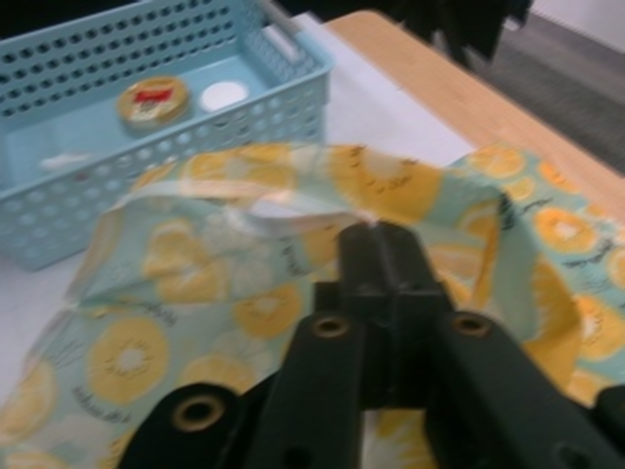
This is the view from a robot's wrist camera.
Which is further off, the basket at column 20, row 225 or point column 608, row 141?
It's point column 608, row 141.
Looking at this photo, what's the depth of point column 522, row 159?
0.357 m or so.
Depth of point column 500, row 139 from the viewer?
Around 0.405 m.
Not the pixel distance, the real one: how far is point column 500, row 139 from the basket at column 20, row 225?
roughly 0.408 m
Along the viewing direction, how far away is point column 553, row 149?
0.392 m from the camera.
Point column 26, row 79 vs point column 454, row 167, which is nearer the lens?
Point column 454, row 167.
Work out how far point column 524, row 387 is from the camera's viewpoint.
I'd estimate 0.056 m.
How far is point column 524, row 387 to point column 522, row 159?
My estimate is 0.349 m.
